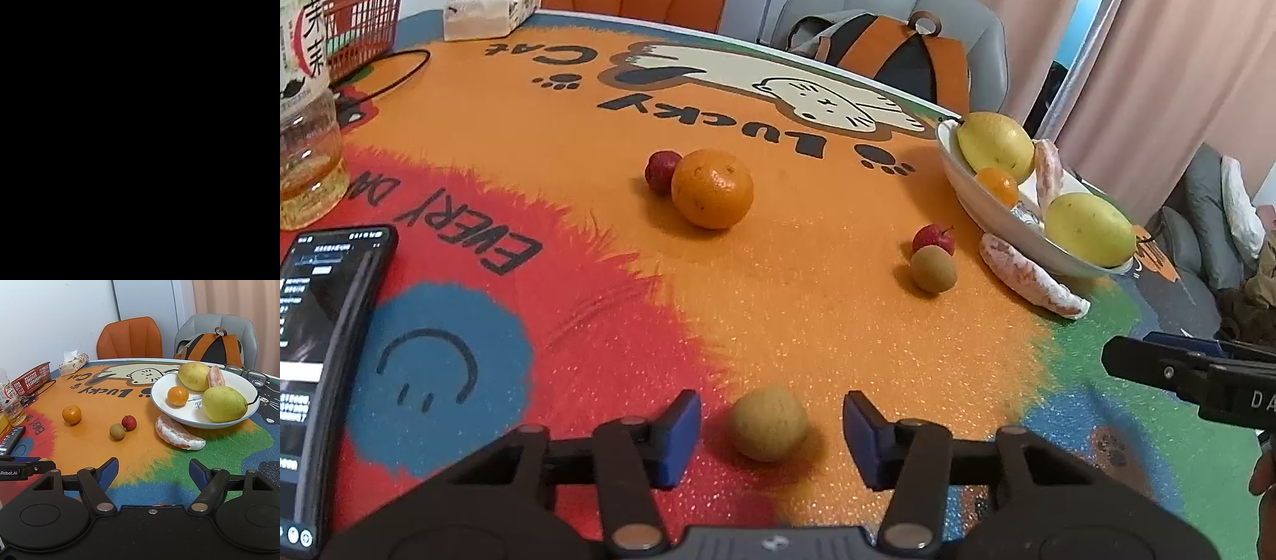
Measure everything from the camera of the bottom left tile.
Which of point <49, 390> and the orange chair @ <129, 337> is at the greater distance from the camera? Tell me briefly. Farther: the orange chair @ <129, 337>
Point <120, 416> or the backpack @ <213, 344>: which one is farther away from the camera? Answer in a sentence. My answer is the backpack @ <213, 344>.
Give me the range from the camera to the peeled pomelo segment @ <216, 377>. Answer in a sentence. The camera is 27 cm from the peeled pomelo segment @ <216, 377>.
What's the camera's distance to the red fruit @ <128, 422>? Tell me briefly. Maybe 27 cm.
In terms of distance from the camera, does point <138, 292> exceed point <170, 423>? yes
